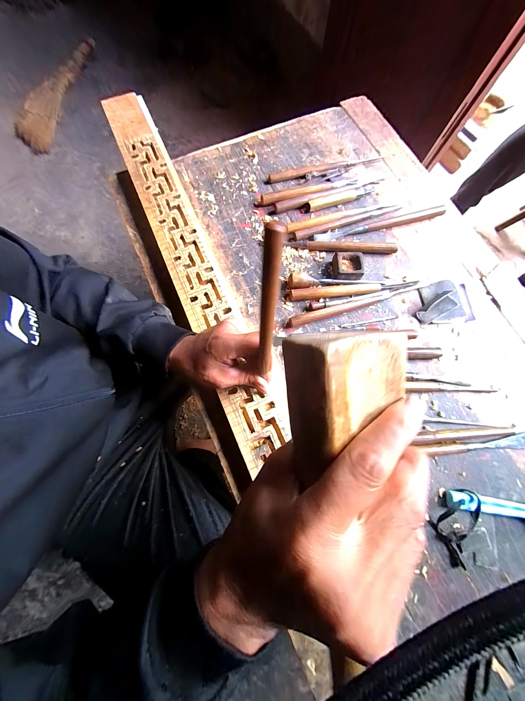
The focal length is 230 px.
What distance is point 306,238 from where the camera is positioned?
17.29 inches

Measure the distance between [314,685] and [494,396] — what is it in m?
0.469

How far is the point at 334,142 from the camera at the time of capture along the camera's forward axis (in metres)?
0.507

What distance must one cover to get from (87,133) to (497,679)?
6.731ft

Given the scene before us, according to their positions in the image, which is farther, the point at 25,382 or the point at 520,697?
the point at 520,697

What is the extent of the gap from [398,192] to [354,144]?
5.95 inches

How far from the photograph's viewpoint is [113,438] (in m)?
0.366

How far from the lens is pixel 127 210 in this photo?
1.452 feet

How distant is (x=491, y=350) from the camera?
397 mm

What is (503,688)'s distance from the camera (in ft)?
0.926

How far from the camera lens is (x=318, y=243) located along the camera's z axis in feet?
1.412

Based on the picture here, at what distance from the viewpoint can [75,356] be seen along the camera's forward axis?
0.290 metres

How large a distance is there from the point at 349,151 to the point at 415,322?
0.398 metres

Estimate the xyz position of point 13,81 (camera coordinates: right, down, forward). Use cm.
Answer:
(-139.1, -149.9, 128.1)

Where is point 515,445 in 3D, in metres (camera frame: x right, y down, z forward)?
(0.386, 0.144, 0.351)

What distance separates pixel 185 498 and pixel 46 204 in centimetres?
141.9

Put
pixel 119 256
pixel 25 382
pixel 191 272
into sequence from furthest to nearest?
pixel 119 256 > pixel 191 272 > pixel 25 382

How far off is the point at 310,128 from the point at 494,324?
21.57 inches

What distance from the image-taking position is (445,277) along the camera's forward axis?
42.2 cm

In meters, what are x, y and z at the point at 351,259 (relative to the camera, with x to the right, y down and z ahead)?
(0.160, -0.162, 0.410)

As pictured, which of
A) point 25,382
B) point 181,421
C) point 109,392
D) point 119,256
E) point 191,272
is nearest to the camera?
point 25,382

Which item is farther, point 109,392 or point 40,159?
point 40,159

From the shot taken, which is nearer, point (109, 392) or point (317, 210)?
point (109, 392)
